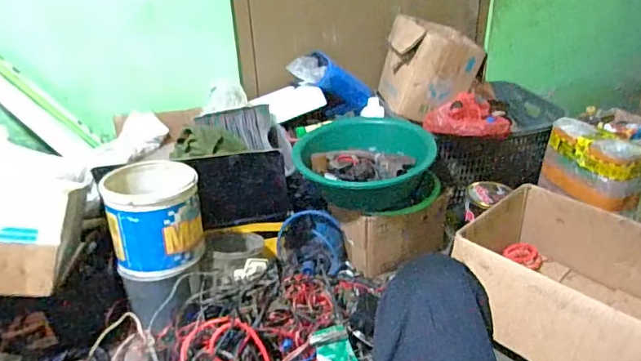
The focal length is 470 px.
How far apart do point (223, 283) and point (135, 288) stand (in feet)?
0.584

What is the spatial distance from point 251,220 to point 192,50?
0.517 m

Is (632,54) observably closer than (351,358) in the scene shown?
No

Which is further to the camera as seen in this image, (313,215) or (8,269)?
(313,215)

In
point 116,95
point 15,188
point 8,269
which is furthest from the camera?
point 116,95

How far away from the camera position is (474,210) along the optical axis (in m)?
1.313

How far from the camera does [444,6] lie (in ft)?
5.070

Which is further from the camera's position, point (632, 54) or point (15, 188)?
point (632, 54)

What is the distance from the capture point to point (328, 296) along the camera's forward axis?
1.048 metres

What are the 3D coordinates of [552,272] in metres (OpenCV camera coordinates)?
(0.639, 0.254, 1.216)

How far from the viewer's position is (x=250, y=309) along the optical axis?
99.5cm

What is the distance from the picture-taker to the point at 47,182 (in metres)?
1.062

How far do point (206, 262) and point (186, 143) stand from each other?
0.314 m

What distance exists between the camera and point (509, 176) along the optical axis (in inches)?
54.04

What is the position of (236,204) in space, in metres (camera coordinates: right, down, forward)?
(-0.206, 0.062, 1.250)

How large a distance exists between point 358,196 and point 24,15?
36.77 inches

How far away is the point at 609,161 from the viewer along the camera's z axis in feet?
3.738

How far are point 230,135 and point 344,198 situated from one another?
331 millimetres

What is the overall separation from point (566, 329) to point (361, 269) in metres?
0.548

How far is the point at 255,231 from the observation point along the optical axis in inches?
50.03

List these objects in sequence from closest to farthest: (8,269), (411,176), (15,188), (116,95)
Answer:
(8,269)
(15,188)
(411,176)
(116,95)

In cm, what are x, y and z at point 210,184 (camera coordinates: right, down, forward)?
(-26.5, 1.0, 122.6)

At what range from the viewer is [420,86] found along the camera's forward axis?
51.80 inches
